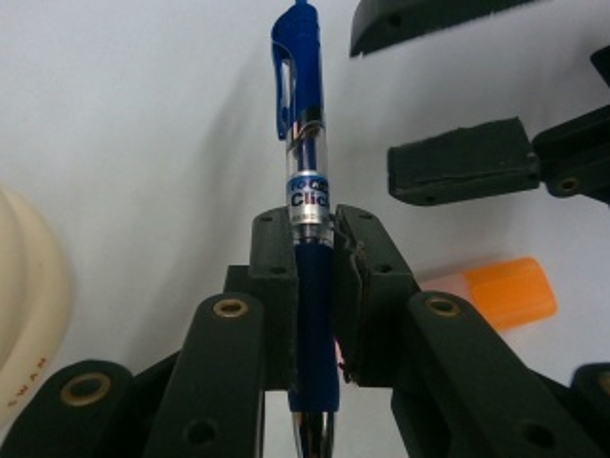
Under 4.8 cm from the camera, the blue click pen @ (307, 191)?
No.
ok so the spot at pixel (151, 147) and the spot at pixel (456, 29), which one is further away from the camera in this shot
spot at pixel (456, 29)
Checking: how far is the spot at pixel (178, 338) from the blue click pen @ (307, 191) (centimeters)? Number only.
9.8
